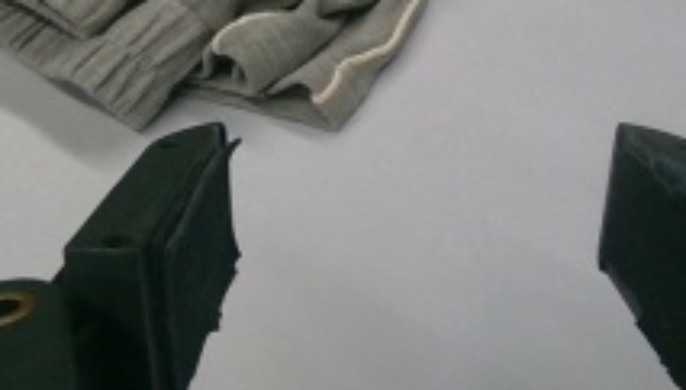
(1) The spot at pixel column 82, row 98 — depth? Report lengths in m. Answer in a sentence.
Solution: The camera sees the spot at pixel column 82, row 98 at a depth of 0.253 meters.
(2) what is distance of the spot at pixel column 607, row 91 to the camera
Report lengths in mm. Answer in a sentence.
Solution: From the lens, the spot at pixel column 607, row 91 is about 217 millimeters away.
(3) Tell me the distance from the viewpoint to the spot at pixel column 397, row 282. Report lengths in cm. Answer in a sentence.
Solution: From the viewpoint of this photo, the spot at pixel column 397, row 282 is 18.2 centimeters away.
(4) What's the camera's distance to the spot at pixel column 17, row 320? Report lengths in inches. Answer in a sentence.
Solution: Along the camera's viewing axis, the spot at pixel column 17, row 320 is 2.6 inches out.
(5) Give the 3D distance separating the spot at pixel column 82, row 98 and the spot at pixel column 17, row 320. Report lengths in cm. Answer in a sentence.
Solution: Measured point to point, the spot at pixel column 82, row 98 and the spot at pixel column 17, row 320 are 20.2 centimeters apart.
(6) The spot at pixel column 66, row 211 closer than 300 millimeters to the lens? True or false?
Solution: True
